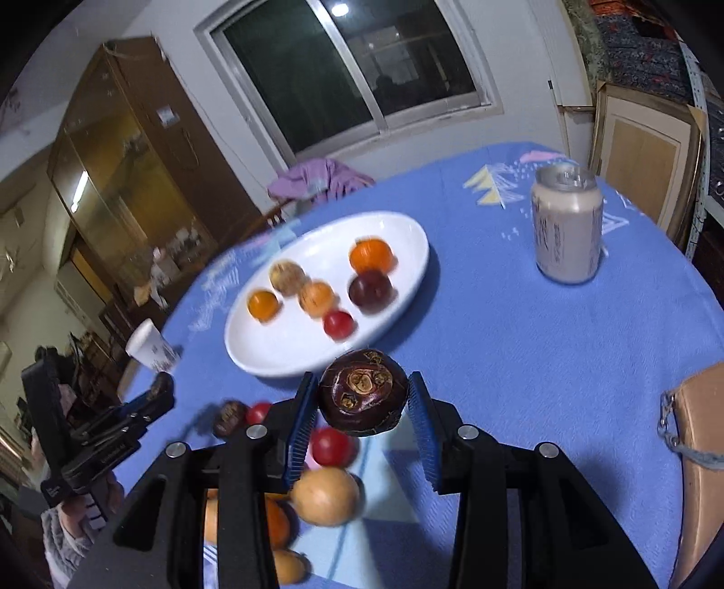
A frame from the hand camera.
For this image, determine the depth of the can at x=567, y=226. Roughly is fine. 16 cm
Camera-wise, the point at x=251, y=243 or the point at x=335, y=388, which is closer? The point at x=335, y=388
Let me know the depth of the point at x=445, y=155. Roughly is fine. 114 cm
